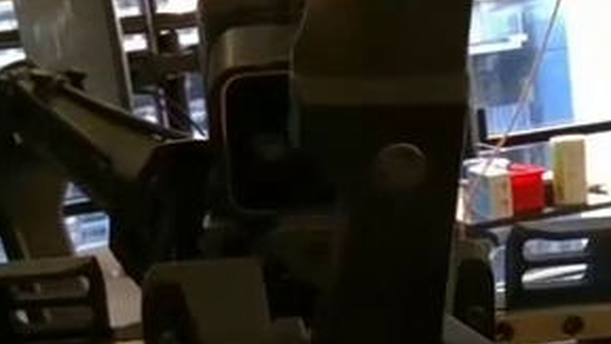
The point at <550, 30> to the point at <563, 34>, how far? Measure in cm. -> 10
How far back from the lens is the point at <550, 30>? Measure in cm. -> 363
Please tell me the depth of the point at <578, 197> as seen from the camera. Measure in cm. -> 225
